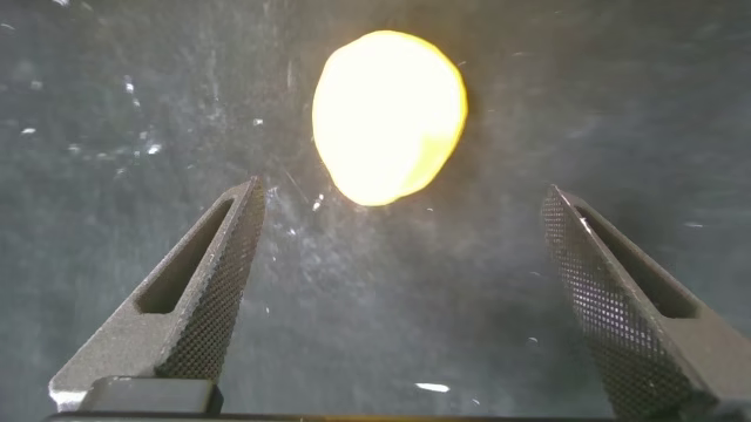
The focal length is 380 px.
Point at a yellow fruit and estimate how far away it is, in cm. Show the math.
Location: (390, 101)
Endpoints: (353, 41), (425, 185)
Apparent size = sqrt((425 - 353)**2 + (185 - 41)**2) = 161 px
Real size ~ 6.8 cm
Depth = focal length * real size / apparent size = 380 * 6.8 / 161 = 16.0 cm
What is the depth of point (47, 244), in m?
0.264
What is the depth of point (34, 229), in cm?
26.1
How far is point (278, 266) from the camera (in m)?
0.240
